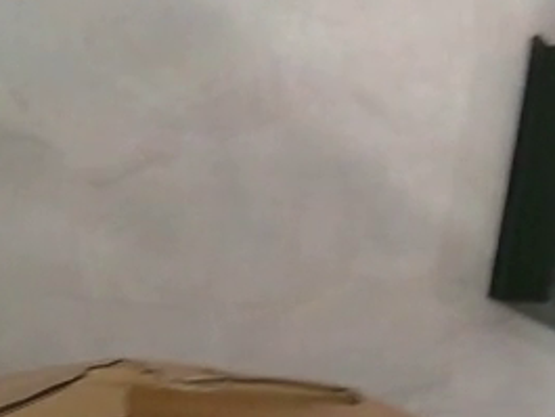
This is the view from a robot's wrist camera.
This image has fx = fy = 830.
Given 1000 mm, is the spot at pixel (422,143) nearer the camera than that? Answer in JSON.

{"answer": true}

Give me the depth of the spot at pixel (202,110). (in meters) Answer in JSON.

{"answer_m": 0.36}

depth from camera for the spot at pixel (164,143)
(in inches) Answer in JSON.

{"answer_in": 14}

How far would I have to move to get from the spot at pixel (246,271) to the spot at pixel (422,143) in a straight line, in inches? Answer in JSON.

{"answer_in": 6}

